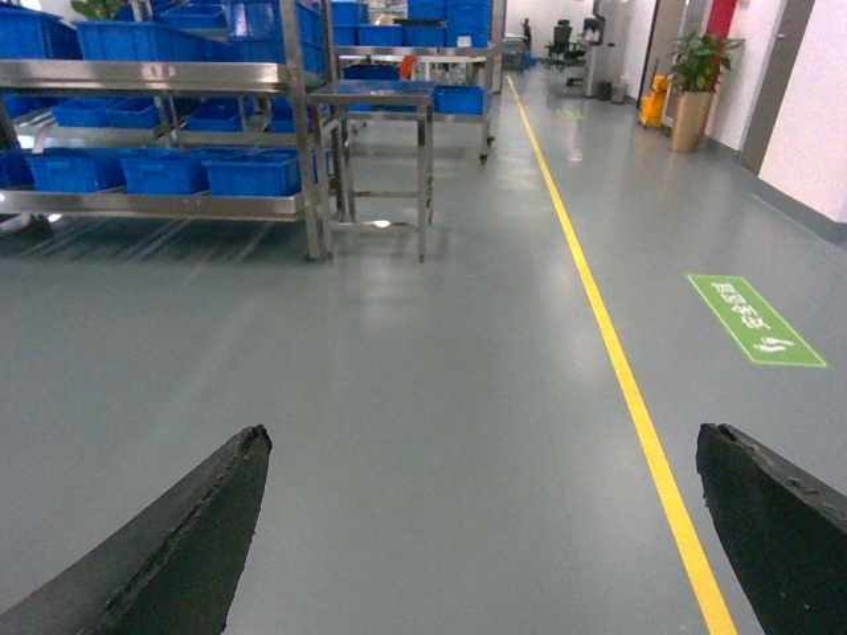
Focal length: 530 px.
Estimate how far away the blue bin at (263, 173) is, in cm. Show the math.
Physical size ≈ 40.0 cm
Endpoints: (209, 179), (299, 170)
Size in pixels = √((299 - 209)² + (179 - 170)²) = 90 px
Distance from the camera = focal length × physical size / size in pixels = 530 × 40.0 / 90 = 235.6 cm
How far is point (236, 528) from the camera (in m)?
0.086
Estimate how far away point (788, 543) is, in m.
0.079
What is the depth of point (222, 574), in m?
0.084
